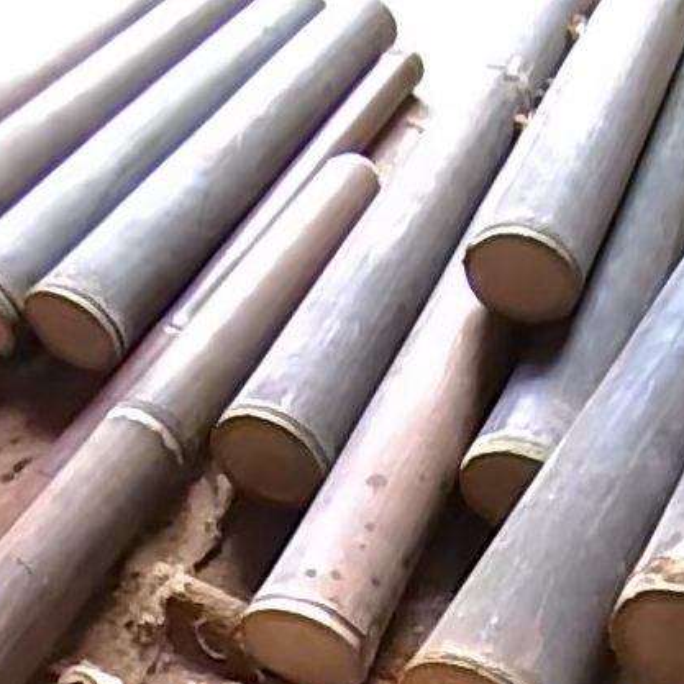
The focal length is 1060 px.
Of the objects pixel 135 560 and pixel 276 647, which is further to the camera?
pixel 135 560

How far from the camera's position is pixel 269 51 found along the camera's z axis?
1.062 m

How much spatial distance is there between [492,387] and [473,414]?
0.026m

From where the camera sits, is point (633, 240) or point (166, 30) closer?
point (633, 240)

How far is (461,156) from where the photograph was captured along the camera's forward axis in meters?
0.843

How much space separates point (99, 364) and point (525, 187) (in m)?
0.333

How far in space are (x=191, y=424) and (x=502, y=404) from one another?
203 mm

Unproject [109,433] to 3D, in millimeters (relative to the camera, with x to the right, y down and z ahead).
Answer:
(-146, 58, 670)

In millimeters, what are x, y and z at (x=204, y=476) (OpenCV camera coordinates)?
(-93, 91, 717)

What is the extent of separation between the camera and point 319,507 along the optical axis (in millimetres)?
620

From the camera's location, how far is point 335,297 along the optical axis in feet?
2.372

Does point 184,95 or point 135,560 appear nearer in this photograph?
point 135,560

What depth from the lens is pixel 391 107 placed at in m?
1.055

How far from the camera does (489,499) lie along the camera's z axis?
2.102 ft

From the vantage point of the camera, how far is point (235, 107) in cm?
96.3

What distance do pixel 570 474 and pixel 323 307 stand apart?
245mm

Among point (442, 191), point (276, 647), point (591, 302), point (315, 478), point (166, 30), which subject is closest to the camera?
point (276, 647)

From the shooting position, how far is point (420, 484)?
0.615m

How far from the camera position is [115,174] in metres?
0.932

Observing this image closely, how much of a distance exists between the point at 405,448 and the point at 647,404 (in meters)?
0.143

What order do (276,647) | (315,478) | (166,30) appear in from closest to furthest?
(276,647) → (315,478) → (166,30)

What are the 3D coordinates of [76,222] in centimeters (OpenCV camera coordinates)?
(-22.1, -9.9, 89.6)

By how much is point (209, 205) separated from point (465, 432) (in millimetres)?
317
